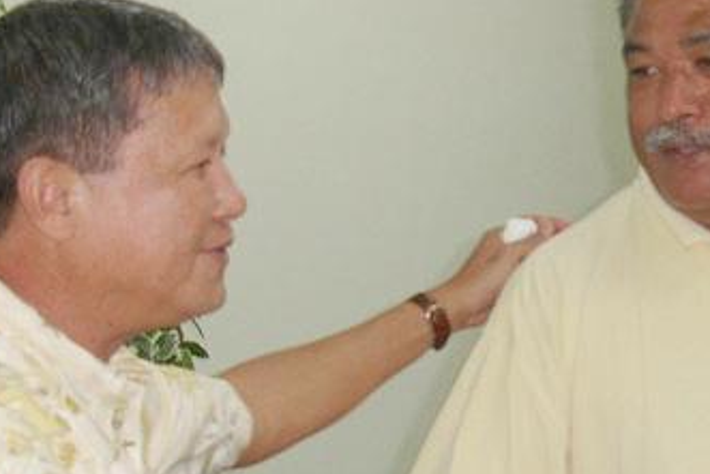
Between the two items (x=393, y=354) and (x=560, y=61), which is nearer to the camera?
(x=393, y=354)

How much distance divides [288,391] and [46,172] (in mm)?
742

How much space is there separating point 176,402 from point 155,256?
1.19 feet

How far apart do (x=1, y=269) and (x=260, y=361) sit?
2.35ft

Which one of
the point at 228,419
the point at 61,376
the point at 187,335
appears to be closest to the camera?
the point at 61,376

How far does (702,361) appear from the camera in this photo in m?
1.94

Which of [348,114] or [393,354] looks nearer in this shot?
[393,354]

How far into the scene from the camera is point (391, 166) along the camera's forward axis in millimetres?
4671

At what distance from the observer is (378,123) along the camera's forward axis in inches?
183

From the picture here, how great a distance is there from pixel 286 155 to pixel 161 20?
10.1 feet

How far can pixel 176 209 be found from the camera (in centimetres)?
150

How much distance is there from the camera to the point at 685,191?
2.01 meters

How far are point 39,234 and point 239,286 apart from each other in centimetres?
308

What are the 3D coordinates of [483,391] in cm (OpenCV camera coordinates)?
(18, 21, 199)

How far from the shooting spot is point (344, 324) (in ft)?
15.2

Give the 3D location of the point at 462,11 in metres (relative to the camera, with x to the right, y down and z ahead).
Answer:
(0.34, -0.72, 4.73)

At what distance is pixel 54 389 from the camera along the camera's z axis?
130 centimetres

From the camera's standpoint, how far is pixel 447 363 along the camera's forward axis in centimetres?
470

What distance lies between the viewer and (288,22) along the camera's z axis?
457cm

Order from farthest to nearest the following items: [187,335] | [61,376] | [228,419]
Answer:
1. [187,335]
2. [228,419]
3. [61,376]

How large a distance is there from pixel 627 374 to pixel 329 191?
2.73 m

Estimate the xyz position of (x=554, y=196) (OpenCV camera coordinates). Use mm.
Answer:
(658, -134, 4831)

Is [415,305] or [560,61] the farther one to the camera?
[560,61]
